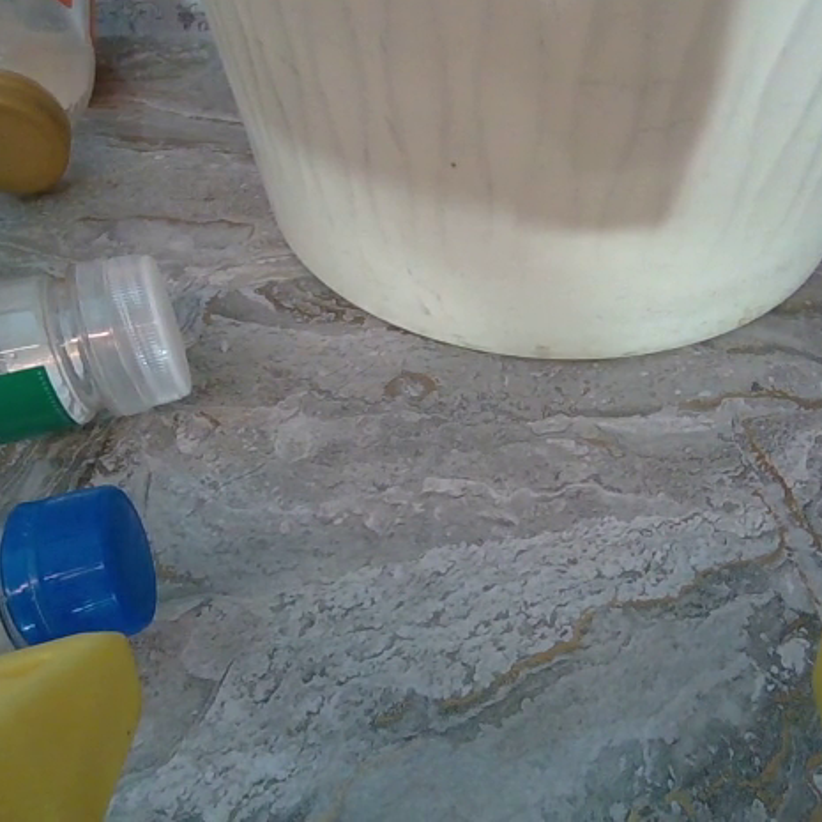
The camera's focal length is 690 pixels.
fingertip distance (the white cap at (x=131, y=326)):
12.2 centimeters
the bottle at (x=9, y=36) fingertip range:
31.2 centimeters
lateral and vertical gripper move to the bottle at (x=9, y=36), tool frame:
left: 18.2 centimeters, then up: 8.6 centimeters
